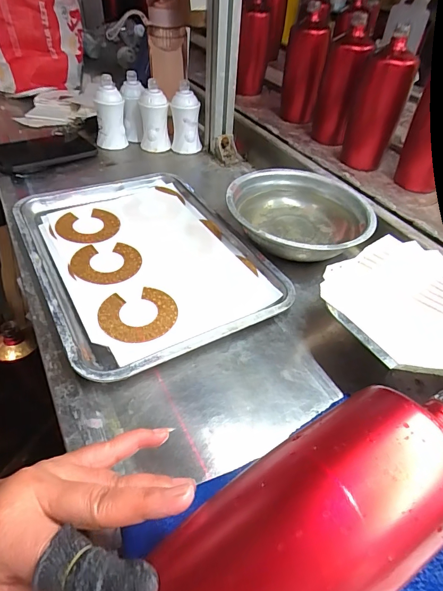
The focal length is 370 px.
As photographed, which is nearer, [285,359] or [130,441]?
[130,441]

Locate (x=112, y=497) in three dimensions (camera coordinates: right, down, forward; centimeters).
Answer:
(-5.9, 10.9, 19.8)

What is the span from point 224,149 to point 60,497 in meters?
0.656

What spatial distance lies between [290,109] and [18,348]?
2.463ft

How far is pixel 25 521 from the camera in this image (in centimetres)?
18.4

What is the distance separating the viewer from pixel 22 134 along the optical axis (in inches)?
29.48

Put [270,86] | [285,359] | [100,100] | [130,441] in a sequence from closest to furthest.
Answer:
1. [130,441]
2. [285,359]
3. [100,100]
4. [270,86]

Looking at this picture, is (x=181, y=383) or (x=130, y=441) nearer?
(x=130, y=441)

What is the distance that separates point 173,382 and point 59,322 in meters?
0.129

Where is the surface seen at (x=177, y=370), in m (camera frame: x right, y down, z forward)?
(-0.043, 0.073, 0.360)

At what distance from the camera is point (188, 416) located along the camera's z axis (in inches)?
12.87

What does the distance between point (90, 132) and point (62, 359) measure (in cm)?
59.6

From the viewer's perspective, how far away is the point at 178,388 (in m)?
0.346

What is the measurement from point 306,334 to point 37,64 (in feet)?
3.116

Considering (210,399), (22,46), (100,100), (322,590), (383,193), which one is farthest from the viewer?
(22,46)

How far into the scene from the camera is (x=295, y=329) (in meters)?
0.417

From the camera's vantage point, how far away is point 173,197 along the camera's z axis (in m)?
0.586

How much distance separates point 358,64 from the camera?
64.2cm

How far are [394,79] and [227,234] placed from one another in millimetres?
370

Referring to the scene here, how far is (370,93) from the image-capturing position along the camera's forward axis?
0.610 meters

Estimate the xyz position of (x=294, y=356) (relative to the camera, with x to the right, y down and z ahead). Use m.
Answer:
(0.077, 0.065, 0.390)

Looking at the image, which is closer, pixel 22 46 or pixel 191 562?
pixel 191 562

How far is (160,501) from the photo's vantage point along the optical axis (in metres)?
0.193
